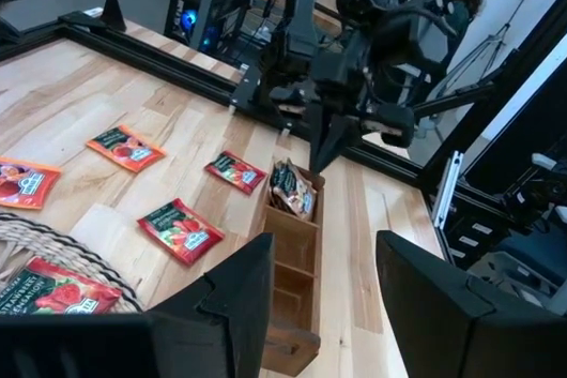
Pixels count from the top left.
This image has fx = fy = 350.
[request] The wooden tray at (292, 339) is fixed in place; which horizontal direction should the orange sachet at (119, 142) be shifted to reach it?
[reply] Right.
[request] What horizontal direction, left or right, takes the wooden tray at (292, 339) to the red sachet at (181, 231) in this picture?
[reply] Left.
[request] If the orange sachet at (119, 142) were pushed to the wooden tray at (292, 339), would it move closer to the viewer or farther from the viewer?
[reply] Closer.
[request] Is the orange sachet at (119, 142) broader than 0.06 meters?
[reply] Yes.
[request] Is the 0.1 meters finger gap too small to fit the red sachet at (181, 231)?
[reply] No.
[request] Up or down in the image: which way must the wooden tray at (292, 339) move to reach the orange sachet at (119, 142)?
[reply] Up.
